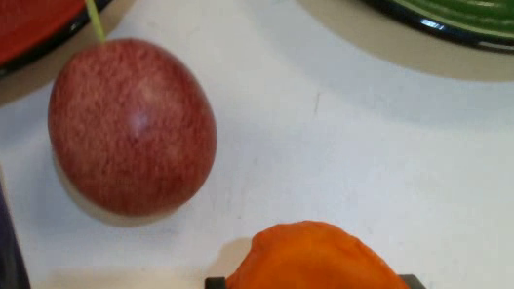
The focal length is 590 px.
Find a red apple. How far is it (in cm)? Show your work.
Location: (134, 130)
Edge pixels: (103, 43), (160, 212)
Span in pixels = sqrt((160 - 103)^2 + (212 - 43)^2) = 178 px
Actual span: about 6.5 cm
Depth = focal length * actual span / span in pixels = 590 * 6.5 / 178 = 21.5 cm
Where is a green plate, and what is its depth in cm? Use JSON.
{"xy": [460, 5], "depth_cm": 24.8}
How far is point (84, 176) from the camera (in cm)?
21.1
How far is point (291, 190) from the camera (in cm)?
25.5
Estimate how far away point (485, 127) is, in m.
0.255
